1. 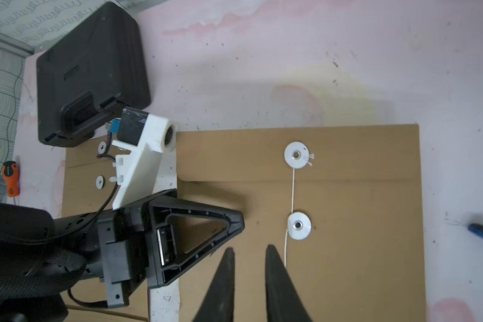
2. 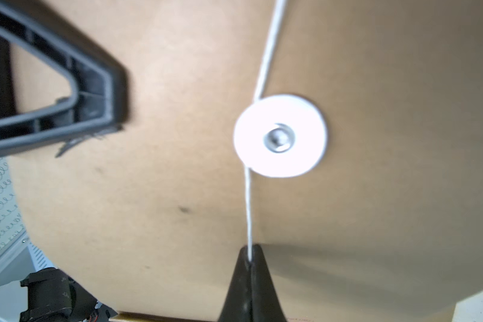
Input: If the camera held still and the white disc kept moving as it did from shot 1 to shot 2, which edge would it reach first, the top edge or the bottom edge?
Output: the top edge
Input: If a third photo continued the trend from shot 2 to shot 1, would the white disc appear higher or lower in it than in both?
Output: lower
